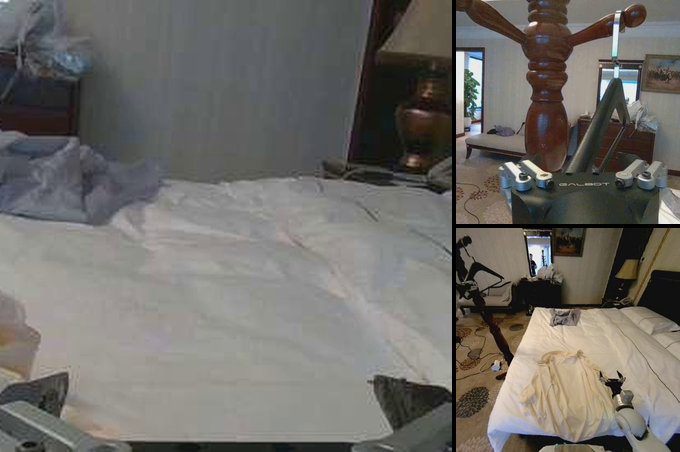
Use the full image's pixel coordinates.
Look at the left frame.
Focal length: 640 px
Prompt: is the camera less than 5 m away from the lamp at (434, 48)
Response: yes

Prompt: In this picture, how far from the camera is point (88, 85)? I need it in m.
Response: approx. 3.532 m

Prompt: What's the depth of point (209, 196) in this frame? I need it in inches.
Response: approx. 62.9 in

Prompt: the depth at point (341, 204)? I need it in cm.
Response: approx. 127.9 cm

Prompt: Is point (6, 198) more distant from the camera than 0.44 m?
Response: yes

